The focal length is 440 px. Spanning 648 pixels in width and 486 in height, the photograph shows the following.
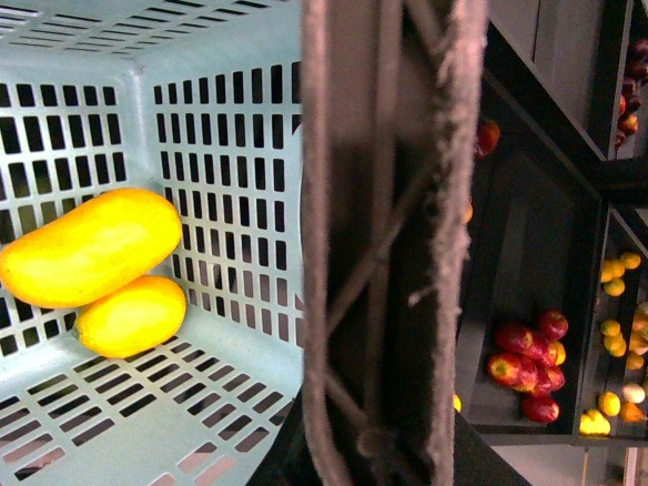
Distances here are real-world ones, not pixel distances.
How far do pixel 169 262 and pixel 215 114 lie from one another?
125 mm

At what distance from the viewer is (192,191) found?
303mm

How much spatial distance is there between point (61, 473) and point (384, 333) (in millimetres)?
238

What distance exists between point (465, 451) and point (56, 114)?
297mm

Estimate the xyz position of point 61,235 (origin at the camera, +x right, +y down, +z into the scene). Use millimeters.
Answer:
(-148, -4, 245)

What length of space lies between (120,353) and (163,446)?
0.258 feet

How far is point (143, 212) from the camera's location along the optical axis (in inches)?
10.88

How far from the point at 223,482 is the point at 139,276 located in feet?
0.48

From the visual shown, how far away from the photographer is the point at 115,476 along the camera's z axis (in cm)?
21.4

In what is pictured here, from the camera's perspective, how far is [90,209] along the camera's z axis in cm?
26.0

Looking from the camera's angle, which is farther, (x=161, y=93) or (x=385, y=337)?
(x=161, y=93)

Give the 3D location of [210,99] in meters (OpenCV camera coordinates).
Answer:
(-0.070, -0.089, 0.274)

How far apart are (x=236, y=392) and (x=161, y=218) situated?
122 mm

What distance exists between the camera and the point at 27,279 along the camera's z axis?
23.3cm

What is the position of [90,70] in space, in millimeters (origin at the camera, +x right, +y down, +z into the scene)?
(-149, -110, 279)

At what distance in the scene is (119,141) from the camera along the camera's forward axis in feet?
0.99

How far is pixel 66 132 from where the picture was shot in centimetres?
27.5

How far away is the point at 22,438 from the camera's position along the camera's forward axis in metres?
0.23

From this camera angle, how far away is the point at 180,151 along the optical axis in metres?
0.30

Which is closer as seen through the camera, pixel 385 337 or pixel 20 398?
pixel 385 337
